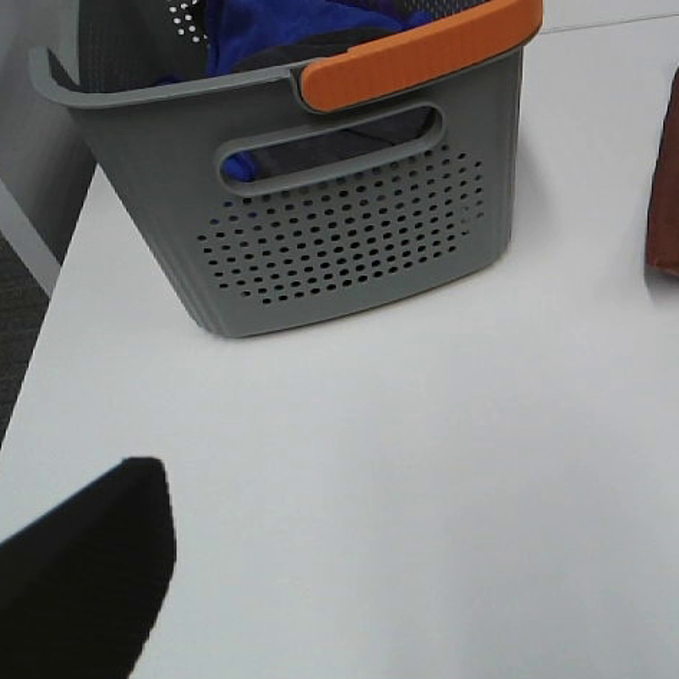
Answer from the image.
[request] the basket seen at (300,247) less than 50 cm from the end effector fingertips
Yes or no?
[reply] yes
